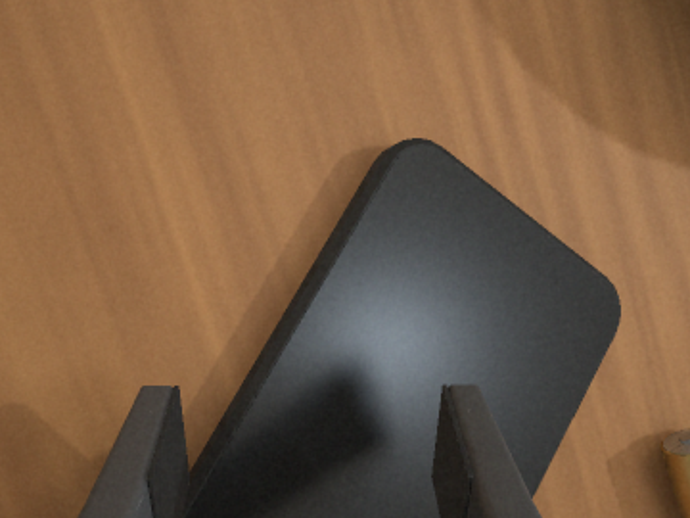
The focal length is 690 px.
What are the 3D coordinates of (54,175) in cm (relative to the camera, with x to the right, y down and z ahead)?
(-5.1, -1.4, 12.4)

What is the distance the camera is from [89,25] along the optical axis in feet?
0.418

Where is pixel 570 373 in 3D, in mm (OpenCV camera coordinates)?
(50, 25, 151)

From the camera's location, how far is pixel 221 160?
0.442 ft

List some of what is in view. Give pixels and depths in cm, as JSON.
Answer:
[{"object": "phone", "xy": [338, 484], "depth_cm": 13.1}]

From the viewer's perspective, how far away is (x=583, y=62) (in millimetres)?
165

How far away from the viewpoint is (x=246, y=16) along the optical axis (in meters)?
0.138

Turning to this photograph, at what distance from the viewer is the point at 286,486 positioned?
5.02 inches

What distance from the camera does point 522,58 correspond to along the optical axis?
0.159 m

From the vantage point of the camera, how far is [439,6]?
15.3 cm

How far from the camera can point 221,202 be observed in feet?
0.440
